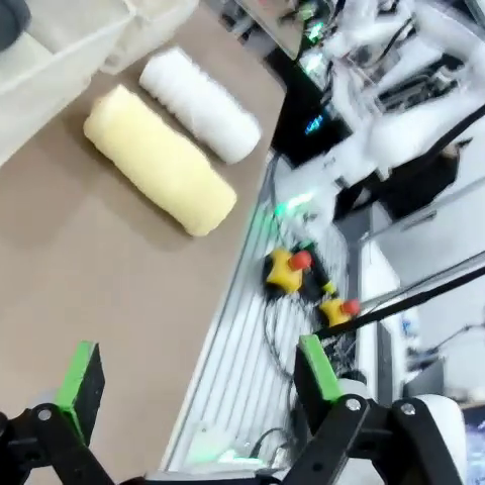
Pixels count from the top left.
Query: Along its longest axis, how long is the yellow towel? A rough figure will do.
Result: Around 8 inches.
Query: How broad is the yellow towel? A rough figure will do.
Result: Around 3 inches.
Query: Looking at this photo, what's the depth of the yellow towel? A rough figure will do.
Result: Around 17 inches.
